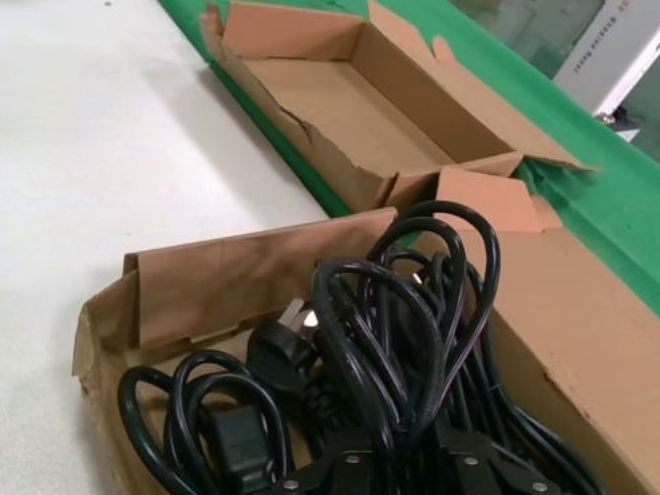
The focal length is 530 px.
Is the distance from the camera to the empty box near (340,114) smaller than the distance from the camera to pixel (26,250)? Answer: Nope
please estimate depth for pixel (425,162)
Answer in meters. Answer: Somewhere near 0.50 meters.
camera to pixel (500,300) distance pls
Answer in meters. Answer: It's roughly 0.35 meters from the lens.
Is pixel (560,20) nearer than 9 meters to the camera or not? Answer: Yep
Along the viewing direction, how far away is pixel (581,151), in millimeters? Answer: Roughly 676 millimeters from the viewpoint.
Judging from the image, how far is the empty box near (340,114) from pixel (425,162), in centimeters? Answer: Around 9 centimeters, point to point.
